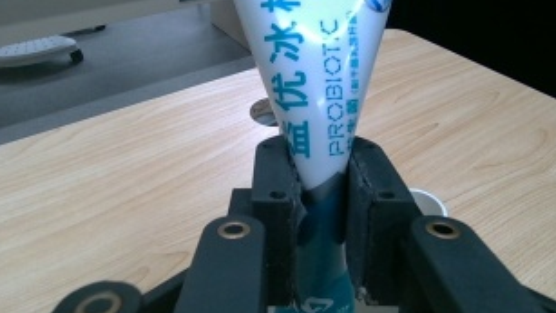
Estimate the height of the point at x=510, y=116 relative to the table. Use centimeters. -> 0.0 cm.
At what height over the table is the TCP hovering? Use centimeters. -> 13.3 cm.
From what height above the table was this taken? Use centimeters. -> 21.1 cm.
